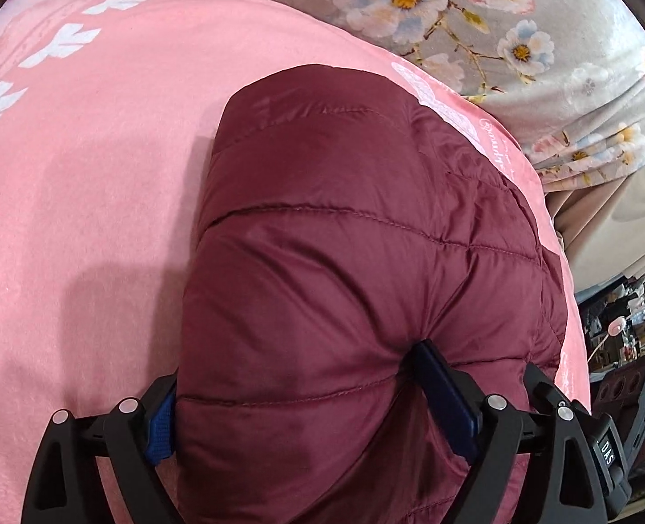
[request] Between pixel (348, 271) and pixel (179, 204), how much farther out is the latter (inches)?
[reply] The camera's distance to pixel (179, 204) is greater than its distance to pixel (348, 271) by 2.0 inches.
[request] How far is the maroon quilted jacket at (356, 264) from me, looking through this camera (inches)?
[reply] The scene depth at the maroon quilted jacket at (356, 264) is 3.4 inches.
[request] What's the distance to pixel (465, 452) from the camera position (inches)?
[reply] The scene depth at pixel (465, 452) is 2.4 inches.
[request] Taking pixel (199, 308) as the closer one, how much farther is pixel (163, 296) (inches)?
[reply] Along the optical axis, pixel (163, 296) lies beyond pixel (199, 308) by 1.1 inches.
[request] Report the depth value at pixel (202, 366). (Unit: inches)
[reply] The camera sees pixel (202, 366) at a depth of 3.0 inches.
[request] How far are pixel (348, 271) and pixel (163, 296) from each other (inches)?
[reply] Going straight from pixel (348, 271) to pixel (163, 296) covers 3.5 inches.
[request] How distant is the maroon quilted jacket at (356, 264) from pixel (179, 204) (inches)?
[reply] In the real scene, pixel (179, 204) and the maroon quilted jacket at (356, 264) are separated by 4.3 inches, point to point.
